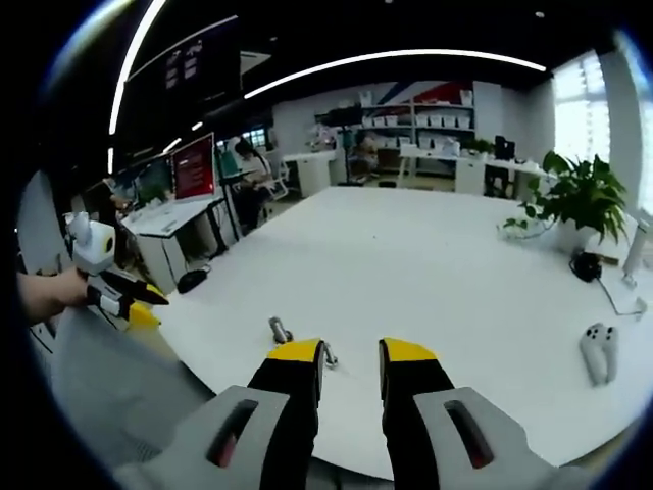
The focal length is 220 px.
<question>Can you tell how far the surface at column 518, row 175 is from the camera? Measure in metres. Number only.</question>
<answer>2.52</answer>
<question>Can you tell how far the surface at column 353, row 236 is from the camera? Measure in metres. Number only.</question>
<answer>0.69</answer>
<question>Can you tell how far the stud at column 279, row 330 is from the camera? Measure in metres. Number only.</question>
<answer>0.32</answer>
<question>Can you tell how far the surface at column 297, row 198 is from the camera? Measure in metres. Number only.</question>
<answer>4.10</answer>
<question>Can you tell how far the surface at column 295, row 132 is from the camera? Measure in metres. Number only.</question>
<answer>5.88</answer>
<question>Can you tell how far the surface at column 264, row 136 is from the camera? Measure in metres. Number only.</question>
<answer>5.46</answer>
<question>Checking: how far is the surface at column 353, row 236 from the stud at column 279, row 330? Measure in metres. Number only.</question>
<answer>0.43</answer>
